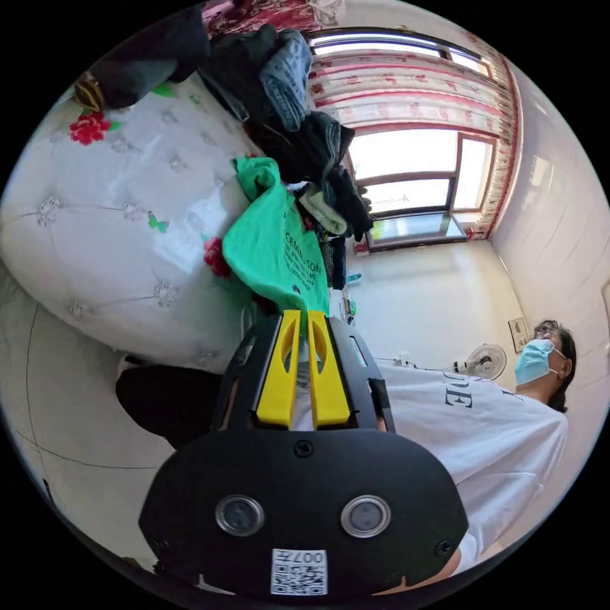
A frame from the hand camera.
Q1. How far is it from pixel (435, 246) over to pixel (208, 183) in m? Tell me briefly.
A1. About 3.49 m, straight-line.

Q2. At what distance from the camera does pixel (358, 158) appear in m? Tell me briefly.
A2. I'd say 1.96 m.

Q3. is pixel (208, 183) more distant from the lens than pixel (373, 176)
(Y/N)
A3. N.

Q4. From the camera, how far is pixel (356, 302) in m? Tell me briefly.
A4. Depth: 2.91 m.

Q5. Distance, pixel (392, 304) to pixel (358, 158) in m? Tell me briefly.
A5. roughly 2.28 m

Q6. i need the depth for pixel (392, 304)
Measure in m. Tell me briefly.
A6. Roughly 2.64 m from the viewpoint.

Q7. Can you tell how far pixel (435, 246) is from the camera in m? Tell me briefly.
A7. Maybe 2.59 m.

